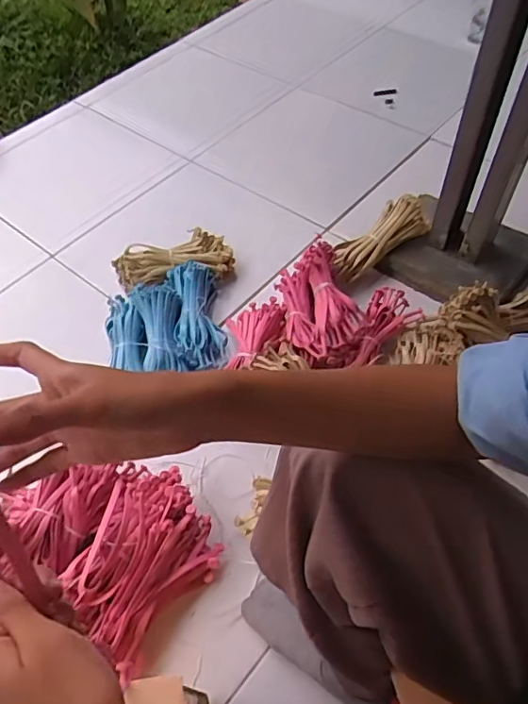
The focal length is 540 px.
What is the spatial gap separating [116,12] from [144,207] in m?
1.208

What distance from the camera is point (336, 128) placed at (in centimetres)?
126.3

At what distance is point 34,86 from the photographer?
5.685 ft

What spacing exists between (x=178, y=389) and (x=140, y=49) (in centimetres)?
205.9

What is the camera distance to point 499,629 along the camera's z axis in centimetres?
41.4

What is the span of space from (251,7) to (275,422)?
162.7 centimetres

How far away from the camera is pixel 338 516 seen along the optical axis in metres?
0.391

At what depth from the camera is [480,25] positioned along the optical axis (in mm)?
1317

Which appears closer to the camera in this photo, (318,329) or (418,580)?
(418,580)

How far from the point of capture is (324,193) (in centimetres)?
140.3

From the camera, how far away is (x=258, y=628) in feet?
2.184

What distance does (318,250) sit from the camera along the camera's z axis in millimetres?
887

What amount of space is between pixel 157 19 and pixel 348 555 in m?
2.305

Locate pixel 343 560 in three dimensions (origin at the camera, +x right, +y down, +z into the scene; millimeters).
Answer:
(57, 149, 389)

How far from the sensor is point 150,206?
1193 mm

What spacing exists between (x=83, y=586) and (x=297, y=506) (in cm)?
35.0

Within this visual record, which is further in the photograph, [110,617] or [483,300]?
[483,300]

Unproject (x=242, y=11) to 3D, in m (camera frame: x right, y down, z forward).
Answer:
(-0.062, -0.995, 1.586)

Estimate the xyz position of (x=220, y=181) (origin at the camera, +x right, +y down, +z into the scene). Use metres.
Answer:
(-0.098, -0.381, 1.211)

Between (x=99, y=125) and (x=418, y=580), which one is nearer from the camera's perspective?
(x=418, y=580)

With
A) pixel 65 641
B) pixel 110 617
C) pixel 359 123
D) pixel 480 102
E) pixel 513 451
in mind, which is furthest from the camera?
pixel 359 123

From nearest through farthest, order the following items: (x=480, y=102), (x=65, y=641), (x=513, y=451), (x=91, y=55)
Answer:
(x=65, y=641)
(x=513, y=451)
(x=480, y=102)
(x=91, y=55)

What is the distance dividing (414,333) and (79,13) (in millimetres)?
1759
